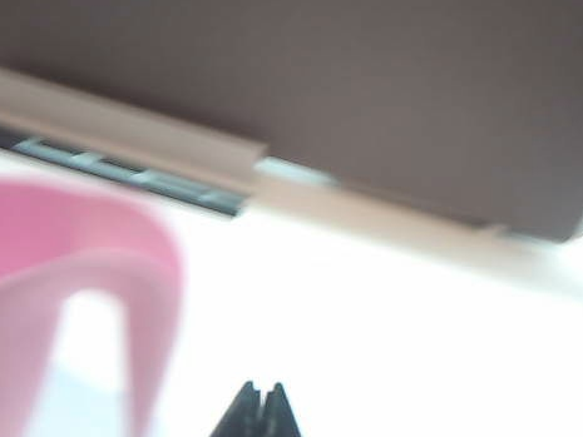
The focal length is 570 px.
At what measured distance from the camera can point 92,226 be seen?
31.0cm

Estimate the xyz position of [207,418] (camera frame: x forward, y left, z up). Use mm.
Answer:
(442, 63, -150)

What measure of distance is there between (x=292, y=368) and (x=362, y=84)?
0.35 metres

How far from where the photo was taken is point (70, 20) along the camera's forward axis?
2.302 ft

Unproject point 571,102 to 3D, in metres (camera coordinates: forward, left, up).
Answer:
(0.635, -0.320, 0.133)

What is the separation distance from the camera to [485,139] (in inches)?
26.72

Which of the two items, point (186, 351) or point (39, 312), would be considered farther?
point (186, 351)

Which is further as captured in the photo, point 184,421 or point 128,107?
point 128,107

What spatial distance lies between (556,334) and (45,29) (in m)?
0.70

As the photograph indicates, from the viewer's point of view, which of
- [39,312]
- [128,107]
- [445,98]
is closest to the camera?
[39,312]

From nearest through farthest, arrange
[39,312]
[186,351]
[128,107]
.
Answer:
[39,312]
[186,351]
[128,107]

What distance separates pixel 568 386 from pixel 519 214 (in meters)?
0.24

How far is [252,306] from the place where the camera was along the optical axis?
55.7cm

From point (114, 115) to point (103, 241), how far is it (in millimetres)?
477

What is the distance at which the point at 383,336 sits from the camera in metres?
0.56

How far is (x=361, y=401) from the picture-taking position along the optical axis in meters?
0.48

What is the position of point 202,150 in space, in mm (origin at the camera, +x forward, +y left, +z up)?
(739, 115, 88)

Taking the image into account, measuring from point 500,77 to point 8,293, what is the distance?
22.06 inches

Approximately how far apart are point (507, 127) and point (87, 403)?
1.728 ft

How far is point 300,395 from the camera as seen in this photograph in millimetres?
477

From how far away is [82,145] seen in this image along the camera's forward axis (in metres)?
0.74

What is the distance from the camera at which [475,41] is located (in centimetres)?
62.0

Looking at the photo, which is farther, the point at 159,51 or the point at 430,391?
the point at 159,51
